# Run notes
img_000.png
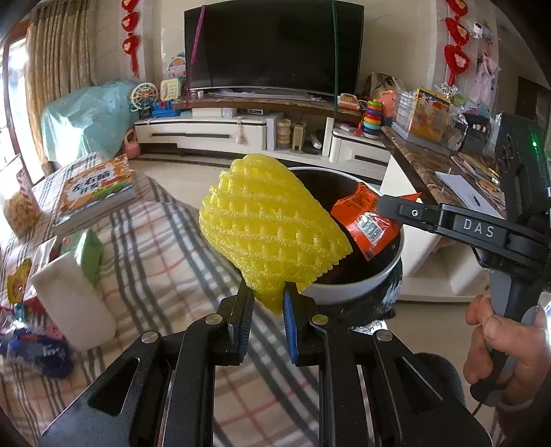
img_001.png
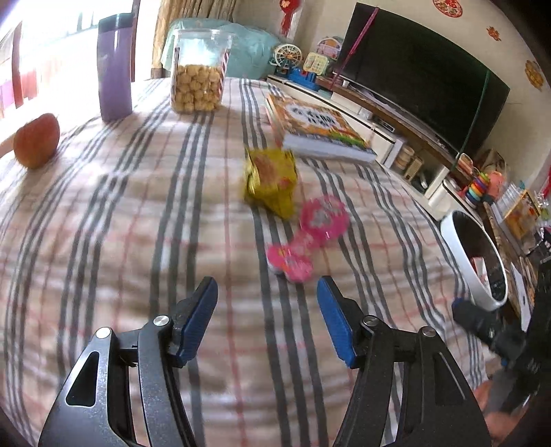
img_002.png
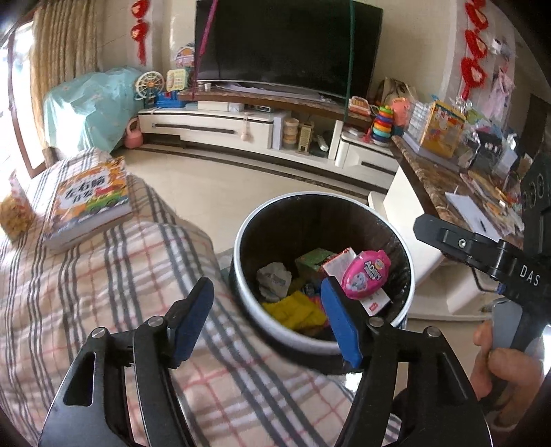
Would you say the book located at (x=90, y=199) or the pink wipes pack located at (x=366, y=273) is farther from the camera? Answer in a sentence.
That's the book.

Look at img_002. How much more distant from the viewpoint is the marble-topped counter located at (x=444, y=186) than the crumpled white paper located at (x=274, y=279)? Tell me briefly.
Something like 7.5 inches.

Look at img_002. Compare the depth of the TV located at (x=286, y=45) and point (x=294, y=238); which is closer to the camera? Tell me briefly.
Going with point (x=294, y=238).

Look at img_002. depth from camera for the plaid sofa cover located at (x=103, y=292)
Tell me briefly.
Maybe 6.6 inches.

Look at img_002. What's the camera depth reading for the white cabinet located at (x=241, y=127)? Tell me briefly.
Approximately 48.5 inches.

